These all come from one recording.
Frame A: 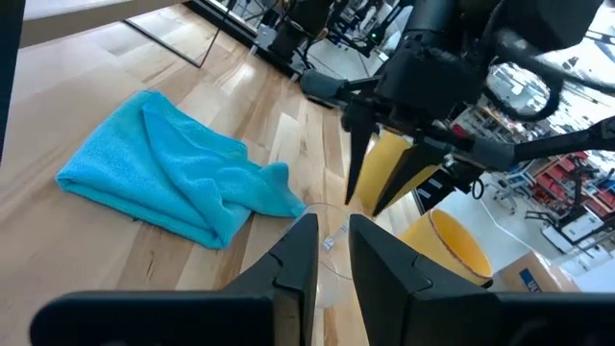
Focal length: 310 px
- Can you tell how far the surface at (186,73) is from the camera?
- 17.8 inches
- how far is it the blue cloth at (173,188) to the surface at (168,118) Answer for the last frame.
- 3.8 inches
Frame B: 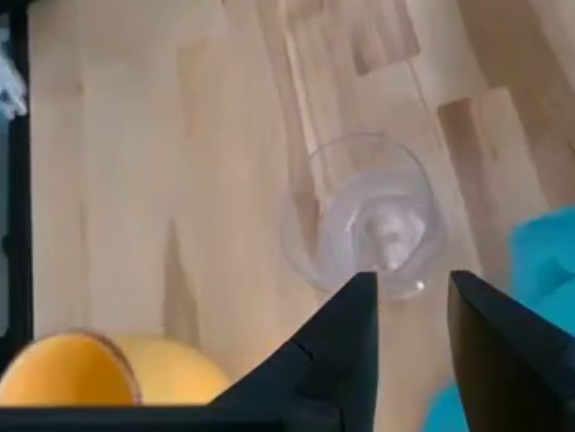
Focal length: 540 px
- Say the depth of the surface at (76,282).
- 16.2 inches
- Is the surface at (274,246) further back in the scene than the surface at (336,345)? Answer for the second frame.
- yes
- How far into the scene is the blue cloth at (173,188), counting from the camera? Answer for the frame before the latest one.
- 10.4 inches
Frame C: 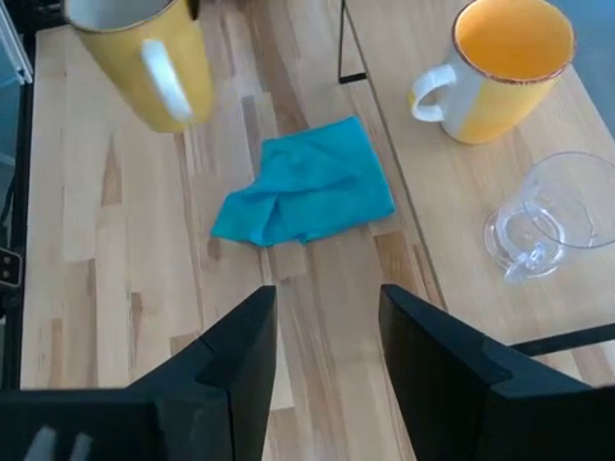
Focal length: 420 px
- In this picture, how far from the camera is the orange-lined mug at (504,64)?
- 13.5 inches
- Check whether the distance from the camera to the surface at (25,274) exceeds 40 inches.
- no
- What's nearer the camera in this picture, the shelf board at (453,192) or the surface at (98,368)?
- the shelf board at (453,192)
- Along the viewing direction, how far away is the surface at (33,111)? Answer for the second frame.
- 18.8 inches
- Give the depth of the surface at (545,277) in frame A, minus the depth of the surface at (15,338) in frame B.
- 97.1 inches
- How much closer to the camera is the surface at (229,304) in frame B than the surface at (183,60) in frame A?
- 4.6 inches
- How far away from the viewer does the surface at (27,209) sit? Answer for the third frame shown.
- 22.0 inches
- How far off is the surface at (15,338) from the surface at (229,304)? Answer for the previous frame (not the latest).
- 6.9 inches
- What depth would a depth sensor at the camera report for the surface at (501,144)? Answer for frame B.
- 12.0 inches
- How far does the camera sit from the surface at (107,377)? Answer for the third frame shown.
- 18.7 inches
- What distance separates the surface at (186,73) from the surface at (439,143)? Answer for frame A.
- 14.4 inches
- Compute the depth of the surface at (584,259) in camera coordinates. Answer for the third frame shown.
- 13.9 inches
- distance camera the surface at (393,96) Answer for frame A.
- 10.1 inches
